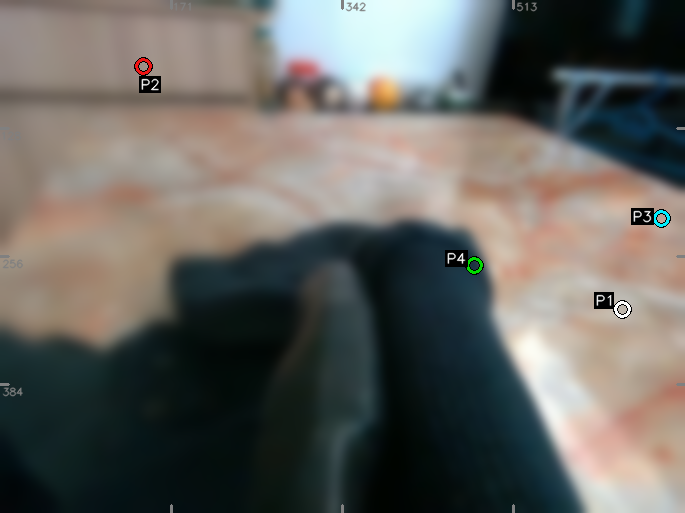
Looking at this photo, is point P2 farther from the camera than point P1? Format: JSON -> {"estimate": true}
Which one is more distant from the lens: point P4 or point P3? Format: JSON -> {"estimate": "point P3"}
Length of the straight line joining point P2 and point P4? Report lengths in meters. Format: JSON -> {"estimate_m": 0.980}
